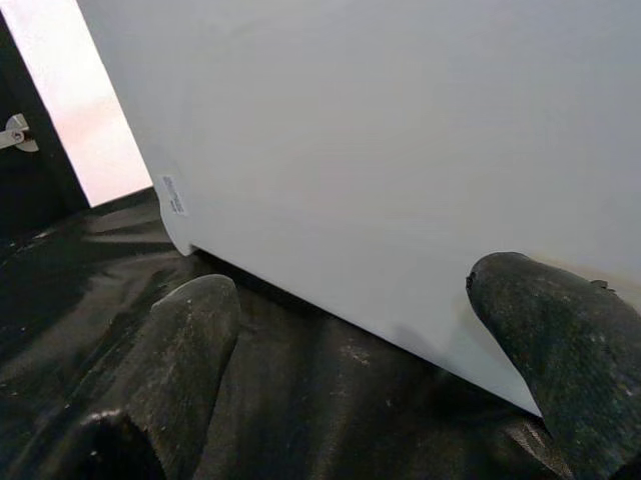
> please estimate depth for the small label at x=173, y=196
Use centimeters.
32.4 centimeters
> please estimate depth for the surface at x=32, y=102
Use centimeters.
61.2 centimeters
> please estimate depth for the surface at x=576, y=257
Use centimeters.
11.0 centimeters
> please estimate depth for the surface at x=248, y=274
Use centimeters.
30.4 centimeters
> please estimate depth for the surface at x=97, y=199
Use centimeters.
67.0 centimeters
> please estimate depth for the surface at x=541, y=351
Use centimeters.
7.6 centimeters
